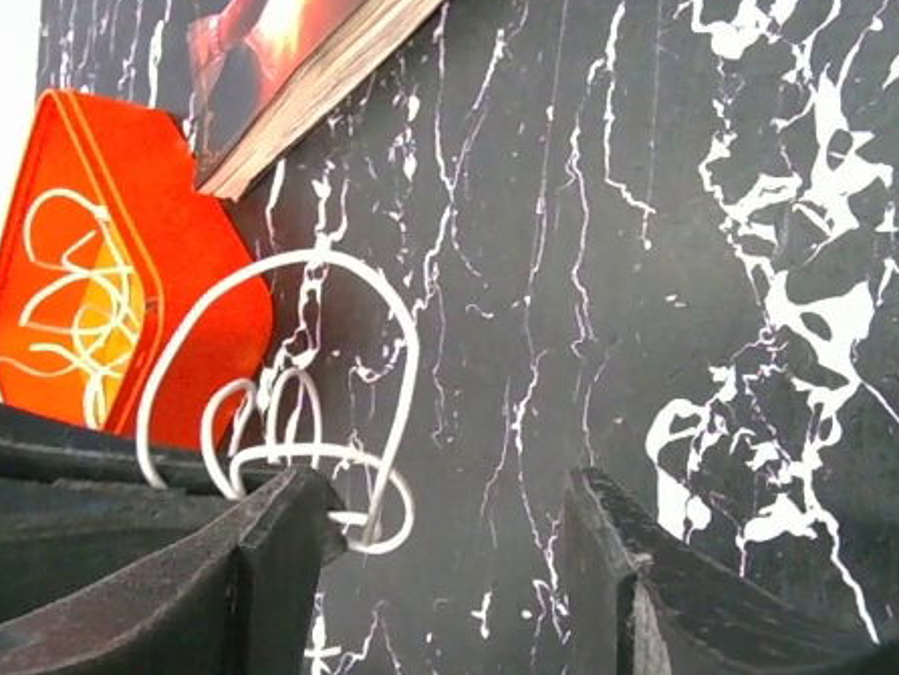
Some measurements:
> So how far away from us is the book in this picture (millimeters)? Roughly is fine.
400
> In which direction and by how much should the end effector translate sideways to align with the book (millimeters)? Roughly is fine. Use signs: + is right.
-102
